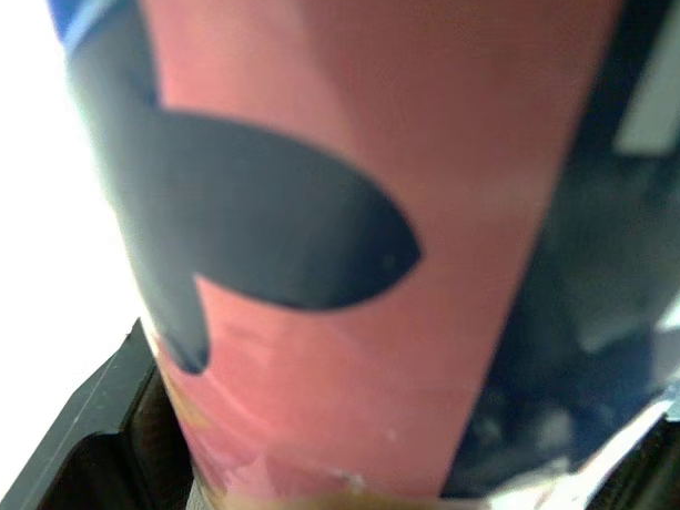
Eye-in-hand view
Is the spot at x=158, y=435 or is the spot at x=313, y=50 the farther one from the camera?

the spot at x=158, y=435

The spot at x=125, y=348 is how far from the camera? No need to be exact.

roughly 68mm

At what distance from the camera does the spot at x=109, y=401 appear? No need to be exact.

roughly 61mm

